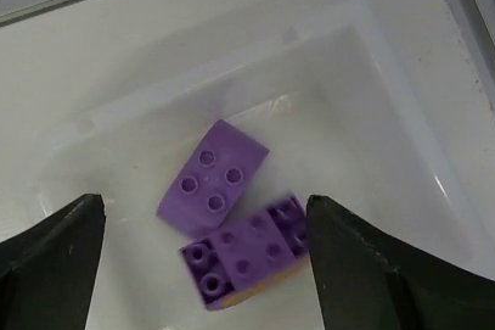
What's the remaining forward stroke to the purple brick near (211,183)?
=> Roughly 58 millimetres.
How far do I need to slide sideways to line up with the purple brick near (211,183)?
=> Right 4 millimetres.
